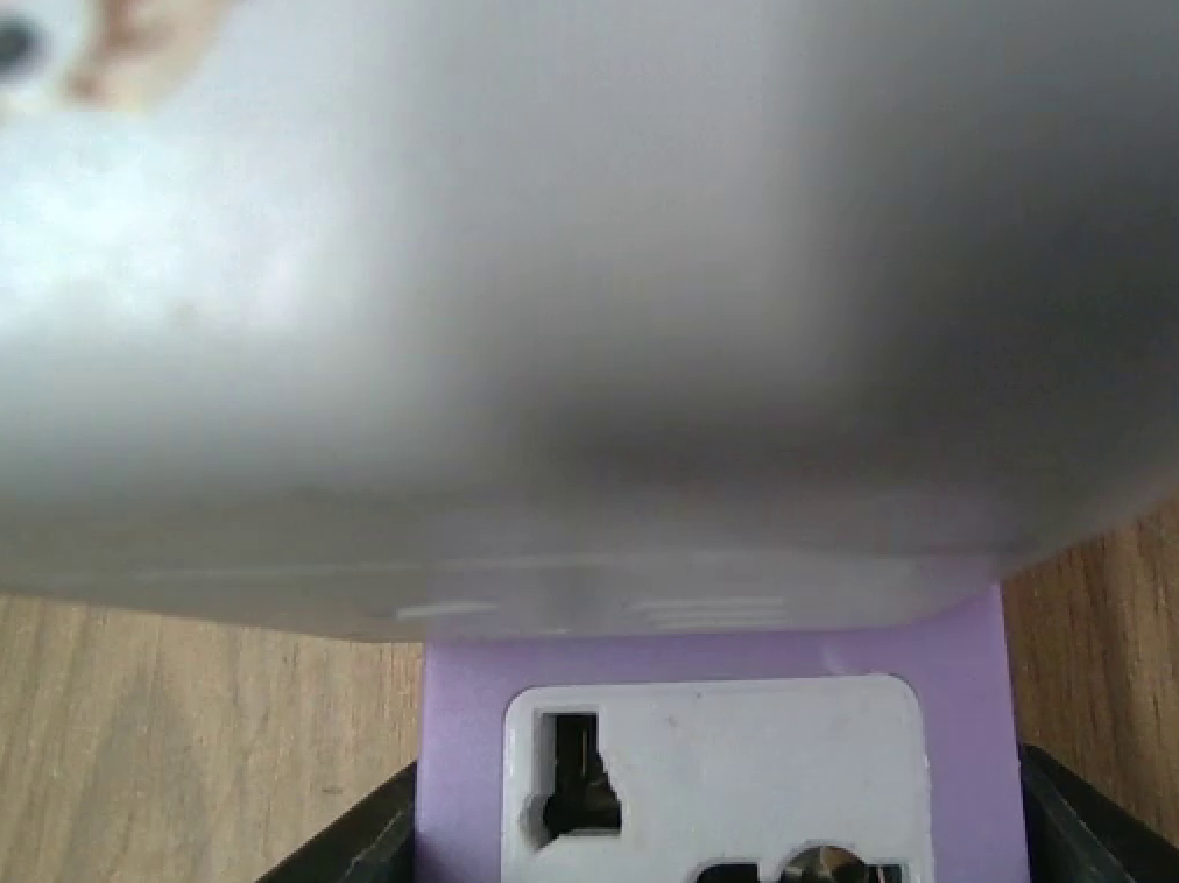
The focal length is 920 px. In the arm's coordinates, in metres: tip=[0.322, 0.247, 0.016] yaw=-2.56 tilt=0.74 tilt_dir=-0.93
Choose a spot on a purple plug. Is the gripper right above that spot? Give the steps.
Purple plug: pixel (716, 837)
Where the gripper would land: (732, 801)
Gap right in the image ≈ 0.000 m
Gap up in the image ≈ -0.001 m
Image right, in the arm's axes = (cos(yaw), sin(yaw)) = (cos(-2.56), sin(-2.56)) = (-0.836, -0.549)
Image up, in the arm's axes = (-sin(yaw), cos(yaw)) = (0.549, -0.836)
Move = gap right × image right + gap up × image up = 0.000 × (-0.836, -0.549) + (-0.001) × (0.549, -0.836) = (-0.001, 0.001) m
New position = tip + move = (0.322, 0.247) + (-0.001, 0.001) = (0.321, 0.248) m
Length of the move = √((-0.001)² + 0.001²) = 0.001 m
Lined up (within 0.02 m)? 0.001 < 0.02, so yes
